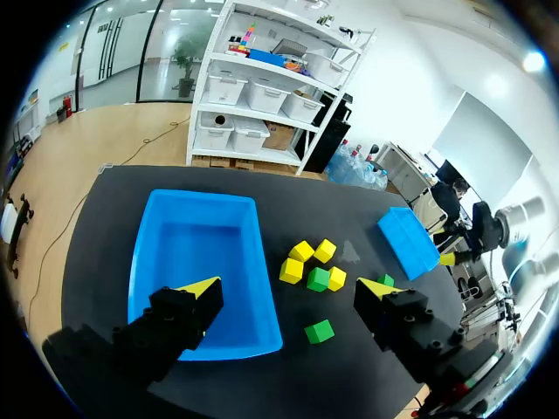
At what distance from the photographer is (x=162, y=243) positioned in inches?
9.74

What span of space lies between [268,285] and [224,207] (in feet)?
0.471

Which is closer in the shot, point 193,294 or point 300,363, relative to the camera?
point 193,294

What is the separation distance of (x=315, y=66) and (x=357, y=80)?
0.796m

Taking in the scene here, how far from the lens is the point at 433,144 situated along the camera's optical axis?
2438 millimetres

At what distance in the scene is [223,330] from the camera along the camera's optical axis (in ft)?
0.679

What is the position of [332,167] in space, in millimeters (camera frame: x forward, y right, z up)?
(2071, 518, 544)

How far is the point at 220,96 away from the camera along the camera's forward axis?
110.8cm

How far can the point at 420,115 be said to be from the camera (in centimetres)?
205.6

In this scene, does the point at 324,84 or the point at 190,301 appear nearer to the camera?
the point at 190,301

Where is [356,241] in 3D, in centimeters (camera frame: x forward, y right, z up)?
(44.6, 17.6, -7.2)

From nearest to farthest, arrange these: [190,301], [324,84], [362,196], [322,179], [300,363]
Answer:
[190,301] < [300,363] < [362,196] < [324,84] < [322,179]

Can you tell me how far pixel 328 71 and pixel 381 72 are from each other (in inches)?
41.63

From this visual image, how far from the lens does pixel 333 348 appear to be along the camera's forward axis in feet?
0.788

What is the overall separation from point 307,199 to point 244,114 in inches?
43.95

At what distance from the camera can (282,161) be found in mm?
1744

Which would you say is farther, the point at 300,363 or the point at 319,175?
the point at 319,175

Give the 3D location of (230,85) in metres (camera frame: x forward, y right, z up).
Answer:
(1.052, -0.422, 0.935)

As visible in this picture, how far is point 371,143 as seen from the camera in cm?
231.6

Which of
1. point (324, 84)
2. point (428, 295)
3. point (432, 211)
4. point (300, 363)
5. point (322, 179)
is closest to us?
point (300, 363)

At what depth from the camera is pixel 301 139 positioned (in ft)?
6.232

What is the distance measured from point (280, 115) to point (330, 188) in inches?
43.64

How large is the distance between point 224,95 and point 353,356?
61.19 inches
